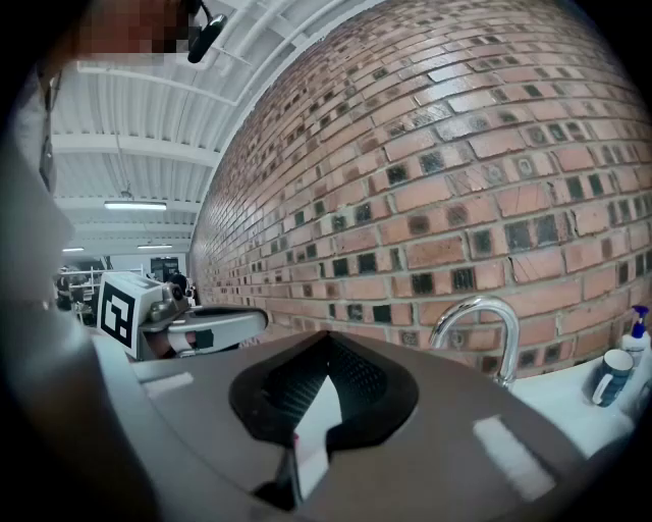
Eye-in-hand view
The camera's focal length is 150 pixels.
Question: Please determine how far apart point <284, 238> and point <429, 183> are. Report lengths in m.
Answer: About 0.482 m.

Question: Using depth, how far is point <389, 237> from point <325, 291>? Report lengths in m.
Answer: The distance is about 0.237 m.

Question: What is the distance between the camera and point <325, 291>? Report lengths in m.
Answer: Somewhere near 0.447 m.

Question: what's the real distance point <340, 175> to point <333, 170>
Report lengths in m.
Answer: Around 0.035 m, point to point.

